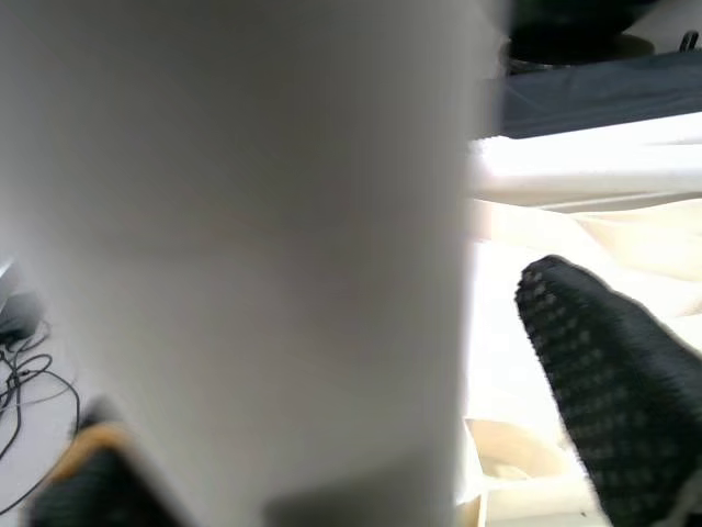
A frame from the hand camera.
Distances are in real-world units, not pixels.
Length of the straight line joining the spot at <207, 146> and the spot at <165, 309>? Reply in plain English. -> They're about 1.0 inches apart.
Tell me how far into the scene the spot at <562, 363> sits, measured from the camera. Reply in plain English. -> Estimated at 3.1 inches.
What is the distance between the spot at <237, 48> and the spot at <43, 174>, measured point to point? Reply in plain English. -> Close to 1.3 inches.
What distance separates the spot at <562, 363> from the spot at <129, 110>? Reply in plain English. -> I get 3.2 inches.
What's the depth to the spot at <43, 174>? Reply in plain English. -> Its depth is about 2.5 inches.
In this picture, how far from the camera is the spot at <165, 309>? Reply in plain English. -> Approximately 2.6 inches.
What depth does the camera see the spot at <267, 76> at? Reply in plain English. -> Roughly 2.5 inches from the viewpoint.
